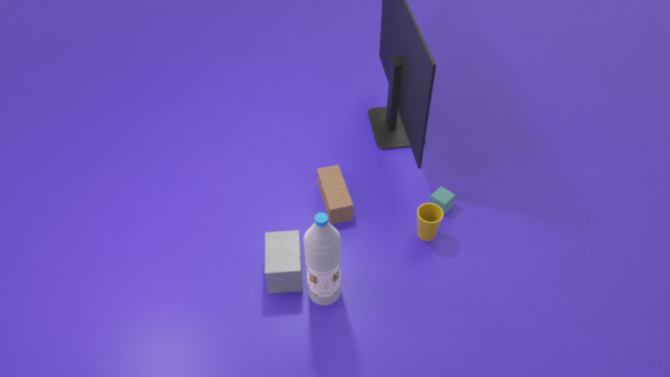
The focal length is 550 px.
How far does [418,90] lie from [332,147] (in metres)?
0.418

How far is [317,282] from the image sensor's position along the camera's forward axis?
137.9 cm

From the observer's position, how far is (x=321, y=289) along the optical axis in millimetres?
1397

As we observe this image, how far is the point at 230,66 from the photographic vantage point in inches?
86.34

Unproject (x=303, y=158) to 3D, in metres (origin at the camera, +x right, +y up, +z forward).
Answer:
(-0.104, 0.099, 1.832)

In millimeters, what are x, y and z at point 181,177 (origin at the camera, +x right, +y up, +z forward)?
(-499, 35, 1779)

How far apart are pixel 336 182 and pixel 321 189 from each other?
5.2cm

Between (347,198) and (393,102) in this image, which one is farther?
(393,102)

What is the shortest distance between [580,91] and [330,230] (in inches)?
51.37

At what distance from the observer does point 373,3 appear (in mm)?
2522

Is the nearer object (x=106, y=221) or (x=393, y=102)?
(x=106, y=221)

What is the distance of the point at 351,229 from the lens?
1.628 metres

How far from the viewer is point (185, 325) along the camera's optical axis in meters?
1.418

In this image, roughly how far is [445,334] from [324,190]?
54.0cm

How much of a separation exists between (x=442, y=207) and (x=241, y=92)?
910mm

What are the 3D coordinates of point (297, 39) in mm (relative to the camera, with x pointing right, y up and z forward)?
(-160, 633, 2325)

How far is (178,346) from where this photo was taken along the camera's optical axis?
137.9 centimetres

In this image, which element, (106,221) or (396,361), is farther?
(106,221)

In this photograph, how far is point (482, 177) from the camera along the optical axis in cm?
176.6

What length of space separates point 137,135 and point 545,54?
5.312 feet

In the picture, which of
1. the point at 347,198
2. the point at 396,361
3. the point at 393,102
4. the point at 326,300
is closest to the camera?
the point at 396,361

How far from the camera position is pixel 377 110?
6.512 feet

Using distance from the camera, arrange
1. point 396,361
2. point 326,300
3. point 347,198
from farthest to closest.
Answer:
point 347,198
point 326,300
point 396,361
